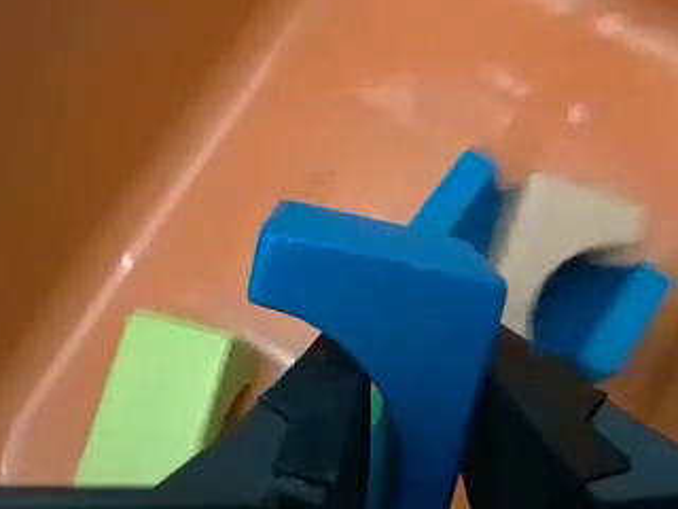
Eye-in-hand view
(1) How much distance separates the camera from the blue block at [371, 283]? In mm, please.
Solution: 86 mm
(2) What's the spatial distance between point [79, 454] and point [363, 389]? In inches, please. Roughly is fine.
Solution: 6 in
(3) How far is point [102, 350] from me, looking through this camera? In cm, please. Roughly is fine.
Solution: 21 cm
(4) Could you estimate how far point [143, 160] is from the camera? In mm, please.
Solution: 216 mm
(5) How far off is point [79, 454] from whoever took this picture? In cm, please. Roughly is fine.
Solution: 20 cm
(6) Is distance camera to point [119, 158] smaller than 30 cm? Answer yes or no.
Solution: yes
